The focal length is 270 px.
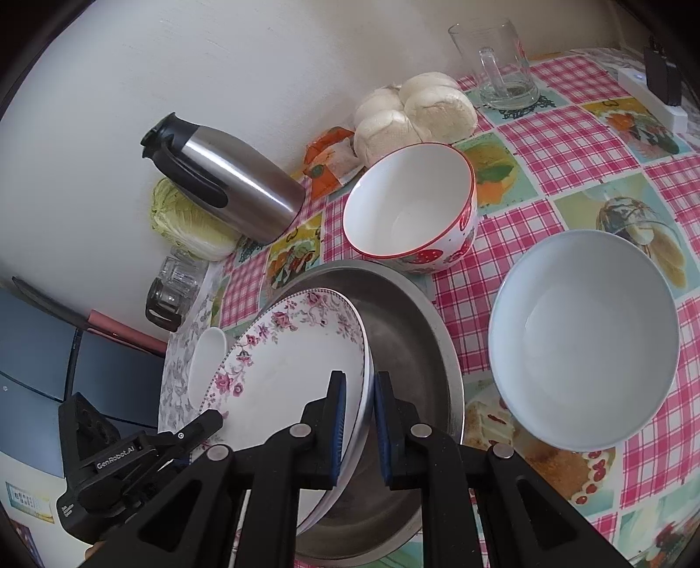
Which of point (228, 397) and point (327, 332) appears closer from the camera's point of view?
point (327, 332)

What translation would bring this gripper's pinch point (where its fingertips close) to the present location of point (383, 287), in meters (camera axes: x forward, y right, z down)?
(0.052, 0.018, -0.050)

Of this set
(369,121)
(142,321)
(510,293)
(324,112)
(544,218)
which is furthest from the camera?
(142,321)

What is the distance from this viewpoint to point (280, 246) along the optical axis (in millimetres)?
395

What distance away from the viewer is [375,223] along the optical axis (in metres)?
0.238

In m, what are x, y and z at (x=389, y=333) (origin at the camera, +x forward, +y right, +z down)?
(0.194, 0.025, 0.018)

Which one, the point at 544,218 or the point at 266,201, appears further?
the point at 266,201

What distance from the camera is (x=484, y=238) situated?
20.0 cm

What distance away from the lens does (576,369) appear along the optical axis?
11.3cm

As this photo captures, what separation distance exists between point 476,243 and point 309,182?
1.073 ft

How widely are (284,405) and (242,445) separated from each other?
0.175ft

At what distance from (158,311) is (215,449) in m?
0.639

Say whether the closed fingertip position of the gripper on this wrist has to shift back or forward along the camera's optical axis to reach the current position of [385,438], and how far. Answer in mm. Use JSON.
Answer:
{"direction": "back", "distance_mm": 51}

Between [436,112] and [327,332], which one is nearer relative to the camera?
[327,332]

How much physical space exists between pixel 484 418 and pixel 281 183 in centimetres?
40.2

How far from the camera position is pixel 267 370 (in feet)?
0.719

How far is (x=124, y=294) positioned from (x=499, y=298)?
1.354m

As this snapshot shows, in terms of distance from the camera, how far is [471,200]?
0.150 metres

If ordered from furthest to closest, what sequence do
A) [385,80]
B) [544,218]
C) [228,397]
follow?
[385,80] → [228,397] → [544,218]

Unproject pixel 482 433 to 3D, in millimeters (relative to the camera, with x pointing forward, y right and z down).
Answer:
(152, 86, 84)

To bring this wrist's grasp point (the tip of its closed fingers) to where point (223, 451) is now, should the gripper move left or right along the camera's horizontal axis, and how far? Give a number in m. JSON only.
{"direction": "left", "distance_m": 0.041}

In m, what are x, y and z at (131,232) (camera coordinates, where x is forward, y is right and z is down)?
(0.588, -0.687, -0.234)

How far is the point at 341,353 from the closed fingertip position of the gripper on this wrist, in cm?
4.7

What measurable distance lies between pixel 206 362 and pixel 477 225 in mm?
365

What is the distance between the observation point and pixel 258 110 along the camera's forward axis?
0.374 m

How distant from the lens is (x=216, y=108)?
0.347m

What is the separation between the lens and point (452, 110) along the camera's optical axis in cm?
20.8
